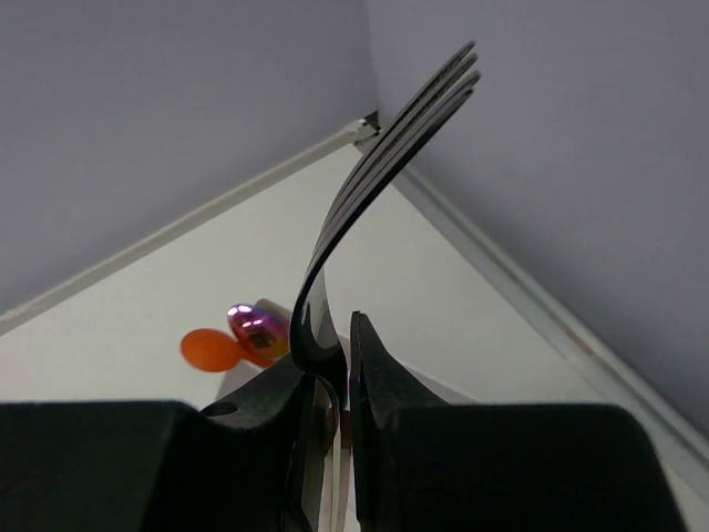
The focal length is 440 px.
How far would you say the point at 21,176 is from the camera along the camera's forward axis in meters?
0.442

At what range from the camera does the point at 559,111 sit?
13.93 inches

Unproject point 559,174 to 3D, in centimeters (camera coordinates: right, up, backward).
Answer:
(18.3, 8.6, -39.2)

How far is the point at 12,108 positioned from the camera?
0.396 metres

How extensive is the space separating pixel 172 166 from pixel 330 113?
224 millimetres

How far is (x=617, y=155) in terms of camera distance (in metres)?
0.329

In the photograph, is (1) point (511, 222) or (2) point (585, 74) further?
(1) point (511, 222)

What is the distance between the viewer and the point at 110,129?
457 millimetres

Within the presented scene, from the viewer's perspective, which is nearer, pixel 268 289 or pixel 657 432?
pixel 657 432

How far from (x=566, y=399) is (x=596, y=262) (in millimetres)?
132

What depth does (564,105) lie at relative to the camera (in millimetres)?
347

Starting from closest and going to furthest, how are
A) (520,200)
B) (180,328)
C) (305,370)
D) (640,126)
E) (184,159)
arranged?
(305,370)
(640,126)
(520,200)
(180,328)
(184,159)

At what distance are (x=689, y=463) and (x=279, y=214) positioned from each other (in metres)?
0.489

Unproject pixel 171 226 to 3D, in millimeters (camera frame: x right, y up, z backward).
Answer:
(-247, 57, -580)

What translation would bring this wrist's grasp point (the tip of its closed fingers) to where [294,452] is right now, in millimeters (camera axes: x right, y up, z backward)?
(-6, -14, 71)

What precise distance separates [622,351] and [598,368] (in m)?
0.040

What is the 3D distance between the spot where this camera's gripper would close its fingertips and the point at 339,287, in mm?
346

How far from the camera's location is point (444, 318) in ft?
1.506

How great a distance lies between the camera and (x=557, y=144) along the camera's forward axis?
375 millimetres

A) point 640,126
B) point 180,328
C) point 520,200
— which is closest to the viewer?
point 640,126

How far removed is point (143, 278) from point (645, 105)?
0.531 metres

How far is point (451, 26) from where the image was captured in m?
0.410

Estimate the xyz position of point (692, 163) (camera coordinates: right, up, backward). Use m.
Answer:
(0.220, 0.069, -0.283)

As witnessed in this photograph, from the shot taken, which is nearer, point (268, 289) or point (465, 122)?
point (465, 122)

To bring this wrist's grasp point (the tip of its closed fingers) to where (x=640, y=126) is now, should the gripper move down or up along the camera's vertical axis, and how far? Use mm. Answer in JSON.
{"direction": "up", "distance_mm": 118}

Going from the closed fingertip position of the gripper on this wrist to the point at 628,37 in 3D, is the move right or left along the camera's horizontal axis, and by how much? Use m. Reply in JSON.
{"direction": "right", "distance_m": 0.178}

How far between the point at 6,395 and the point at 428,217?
51.9cm
